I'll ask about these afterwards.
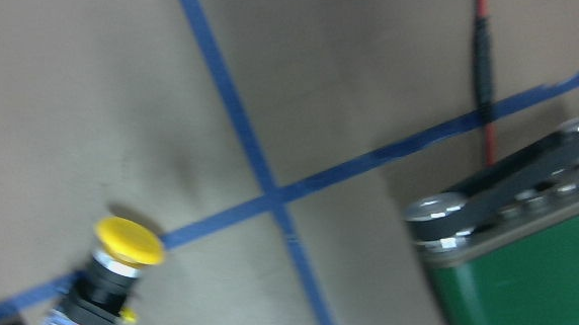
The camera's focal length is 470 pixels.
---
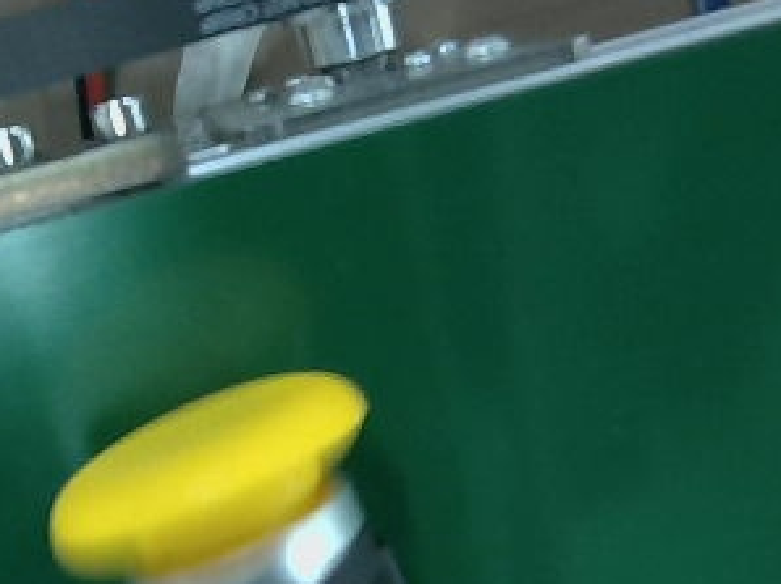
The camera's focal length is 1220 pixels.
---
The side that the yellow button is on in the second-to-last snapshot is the left.
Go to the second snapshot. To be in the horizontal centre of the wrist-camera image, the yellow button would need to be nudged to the right.
